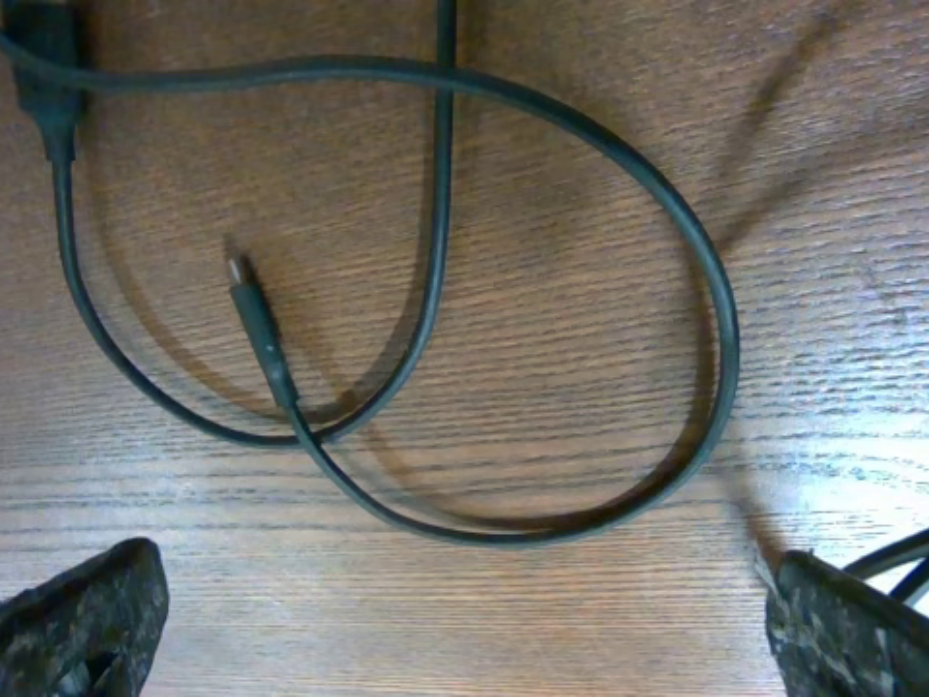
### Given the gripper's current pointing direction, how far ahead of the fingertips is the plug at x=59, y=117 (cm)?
9.4

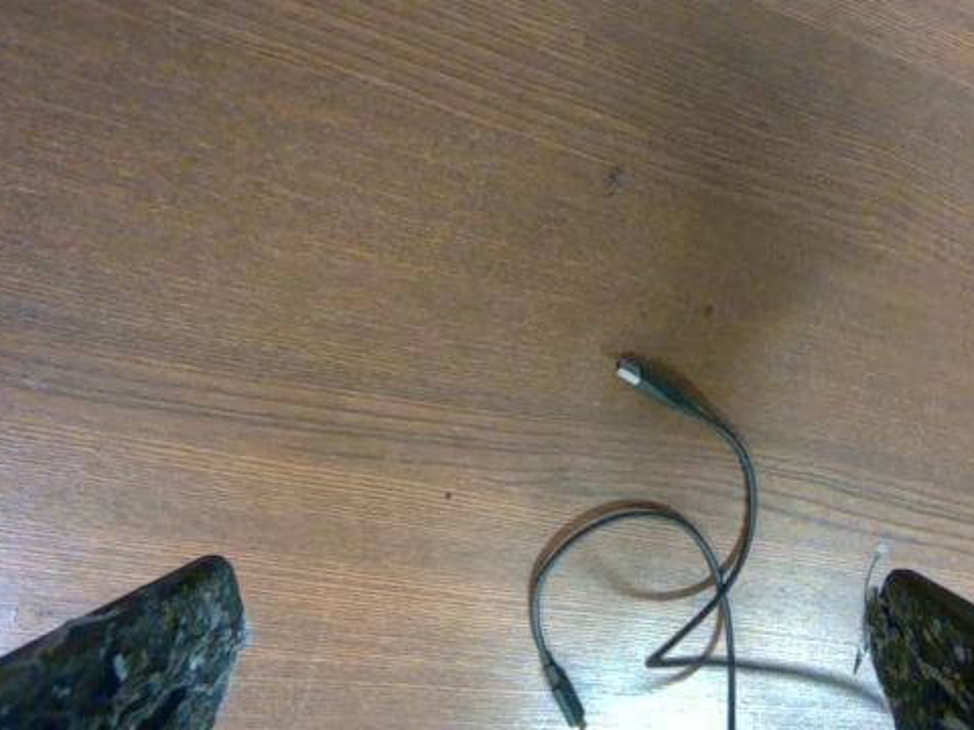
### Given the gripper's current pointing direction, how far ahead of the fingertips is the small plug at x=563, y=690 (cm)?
17.0

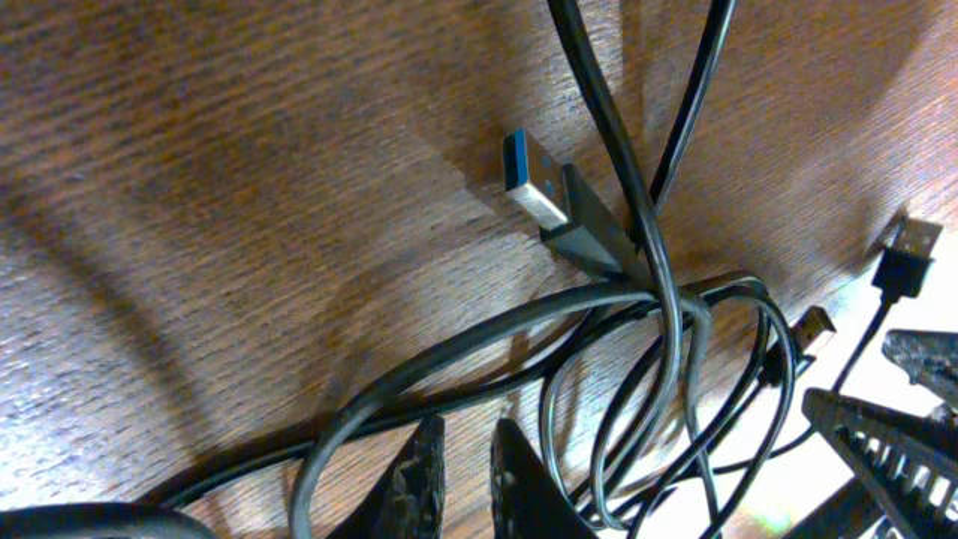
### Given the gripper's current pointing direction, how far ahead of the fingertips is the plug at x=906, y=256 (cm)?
9.6

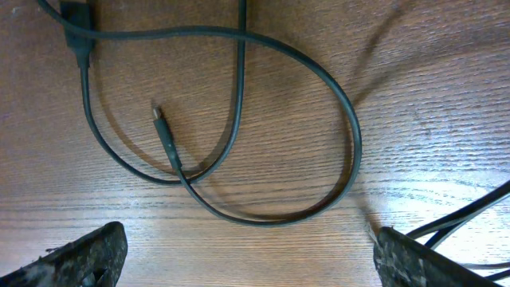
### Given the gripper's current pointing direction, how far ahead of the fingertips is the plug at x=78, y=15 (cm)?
9.6

